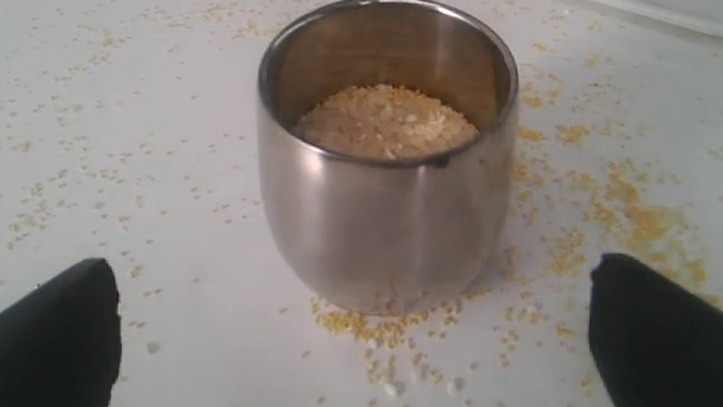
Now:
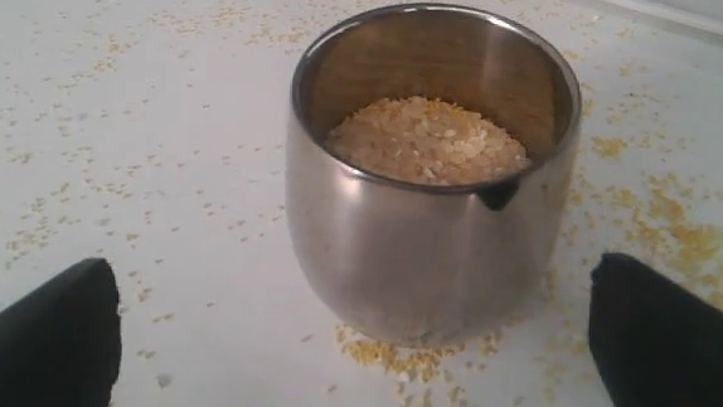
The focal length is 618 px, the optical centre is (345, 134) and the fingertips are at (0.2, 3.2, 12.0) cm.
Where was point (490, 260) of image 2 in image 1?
[442, 230]
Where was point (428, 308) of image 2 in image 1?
[390, 276]
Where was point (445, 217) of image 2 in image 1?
[398, 190]
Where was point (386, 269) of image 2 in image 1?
[349, 240]
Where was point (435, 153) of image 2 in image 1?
[397, 136]
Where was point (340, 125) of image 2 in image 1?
[311, 111]
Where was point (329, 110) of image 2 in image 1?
[297, 97]
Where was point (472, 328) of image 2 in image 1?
[431, 296]
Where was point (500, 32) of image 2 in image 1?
[449, 21]
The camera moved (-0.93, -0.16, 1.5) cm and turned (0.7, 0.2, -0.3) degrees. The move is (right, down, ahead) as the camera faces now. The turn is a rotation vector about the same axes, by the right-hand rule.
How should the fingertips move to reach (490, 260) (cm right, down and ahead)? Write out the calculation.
Match in image 1: (442, 230)
Lens distortion: small
Without the rotation = (442, 230) rotated by (-0.7, -0.2, 0.3) degrees = (439, 238)
Disparity in x = 439 - 490 = -51 px
Pixels from centre = 439 - 345 = 94 px
Depth = (focal length · move right - pixels from centre · move ahead) / disparity = (618 · (-0.93) - 94 · 1.5) / (-51) = (-574.74 - 141) / (-51) = -715.74 / (-51) = 14.0 cm
Right of the camera = (x - centre x) · depth / focal length = (490 - 345) · 14.0 / 618 = 3.3 cm
Down from the camera = (y - centre y) · depth / focal length = (260 - 134) · 14.0 / 618 = 2.9 cm
From the fingertips = (right, down, depth) - fingertips = (3.3, 2.9, 14.0) - (0.2, 3.2, 12.0) = (3.1, -0.3, 2.0) cm
Between the fingers? no
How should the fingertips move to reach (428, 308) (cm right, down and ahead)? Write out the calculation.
Match in image 1: (390, 276)
Lens distortion: small
Without the rotation = (390, 276) rotated by (-0.7, -0.2, 0.3) degrees = (387, 284)
Disparity in x = 387 - 428 = -41 px
Pixels from centre = 387 - 345 = 42 px
Depth = (focal length · move right - pixels from centre · move ahead) / disparity = (618 · (-0.93) - 42 · 1.5) / (-41) = (-574.74 - 63) / (-41) = -637.74 / (-41) = 15.6 cm
Right of the camera = (x - centre x) · depth / focal length = (428 - 345) · 15.6 / 618 = 2.1 cm
Down from the camera = (y - centre y) · depth / focal length = (308 - 134) · 15.6 / 618 = 4.4 cm
From the fingertips = (right, down, depth) - fingertips = (2.1, 4.4, 15.6) - (0.2, 3.2, 12.0) = (1.9, 1.2, 3.6) cm
Between the fingers? no
